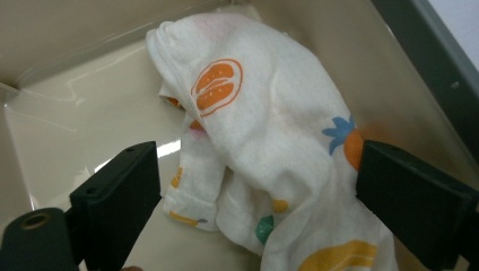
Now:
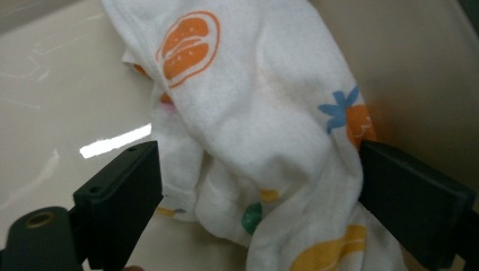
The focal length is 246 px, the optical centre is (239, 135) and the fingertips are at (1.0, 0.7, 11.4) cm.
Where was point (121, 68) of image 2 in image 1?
[156, 100]
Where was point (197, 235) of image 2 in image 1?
[218, 244]
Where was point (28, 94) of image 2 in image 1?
[67, 119]
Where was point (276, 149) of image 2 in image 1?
[285, 166]
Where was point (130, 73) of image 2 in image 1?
[163, 105]
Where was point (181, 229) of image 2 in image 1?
[204, 238]
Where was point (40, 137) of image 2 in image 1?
[73, 156]
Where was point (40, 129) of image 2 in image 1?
[74, 149]
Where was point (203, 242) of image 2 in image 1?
[223, 250]
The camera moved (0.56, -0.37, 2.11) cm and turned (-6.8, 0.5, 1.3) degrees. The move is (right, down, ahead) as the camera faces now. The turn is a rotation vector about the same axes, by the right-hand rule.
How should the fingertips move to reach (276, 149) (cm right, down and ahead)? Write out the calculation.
Same point in image 1: (285, 166)
Lens distortion: small
With the camera's turn undone = (285, 166) rotated by (6.8, -0.5, -1.3) degrees = (283, 136)
Shift in y = 136 − 149 = -13 px
Pixels from centre = 136 − 135 = 1 px
Depth = (focal length × move down − pixels from centre × move ahead) ÷ shift = (246 × (-0.37) − 1 × 2.11) ÷ (-13) = (-91.02 − 2.11) ÷ (-13) = -93.13 ÷ (-13) = 7.2 cm
Right of the camera = (x − centre x) × depth ÷ focal length = (276 − 239) × 7.2 ÷ 246 = 1.1 cm
Down from the camera = (y − centre y) × depth ÷ focal length = (149 − 135) × 7.2 ÷ 246 = 0.4 cm
From the fingertips = (right, down, depth) − fingertips = (1.1, 0.4, 7.2) − (1.0, 0.7, 11.4) = (0.1, -0.3, -4.2) cm
Is that point where the fingertips would close? maybe
